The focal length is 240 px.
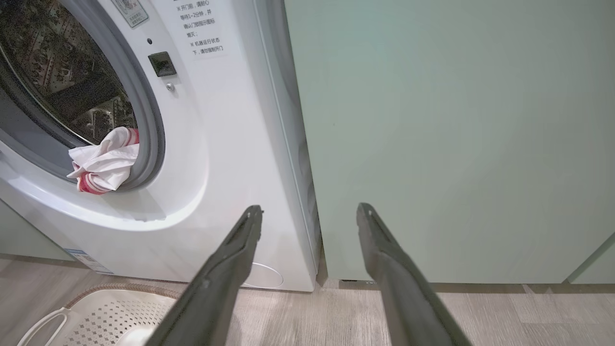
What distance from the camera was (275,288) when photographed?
510 millimetres

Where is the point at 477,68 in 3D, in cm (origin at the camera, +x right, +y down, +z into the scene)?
(14.5, -9.2, 19.4)

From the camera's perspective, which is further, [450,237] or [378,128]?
[450,237]

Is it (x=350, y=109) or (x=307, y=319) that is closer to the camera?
(x=350, y=109)

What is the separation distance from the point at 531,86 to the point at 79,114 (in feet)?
2.500

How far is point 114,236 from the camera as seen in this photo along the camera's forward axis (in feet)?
1.496

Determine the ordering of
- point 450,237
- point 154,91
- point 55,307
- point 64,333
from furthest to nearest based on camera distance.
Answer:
point 55,307 > point 64,333 > point 450,237 > point 154,91

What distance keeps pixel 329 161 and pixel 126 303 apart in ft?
1.681

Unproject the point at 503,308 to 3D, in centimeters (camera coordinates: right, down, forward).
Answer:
(39.3, 26.3, 45.1)

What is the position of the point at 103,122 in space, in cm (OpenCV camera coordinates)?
(-48.8, -13.0, 54.3)

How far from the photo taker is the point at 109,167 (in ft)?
1.062

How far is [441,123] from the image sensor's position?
229 millimetres

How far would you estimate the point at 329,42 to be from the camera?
194 mm

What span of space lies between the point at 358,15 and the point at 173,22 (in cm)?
15.4

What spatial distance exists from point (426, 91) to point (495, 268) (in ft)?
1.153

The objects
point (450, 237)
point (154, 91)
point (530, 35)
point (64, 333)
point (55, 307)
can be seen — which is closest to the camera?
point (530, 35)

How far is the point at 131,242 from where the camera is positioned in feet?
1.525

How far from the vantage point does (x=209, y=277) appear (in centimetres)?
6.7

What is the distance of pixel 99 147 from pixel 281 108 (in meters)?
0.289

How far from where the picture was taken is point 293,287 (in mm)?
495

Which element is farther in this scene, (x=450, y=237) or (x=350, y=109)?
(x=450, y=237)

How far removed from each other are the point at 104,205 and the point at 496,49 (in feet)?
1.977

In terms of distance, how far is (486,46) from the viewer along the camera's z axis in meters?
0.182
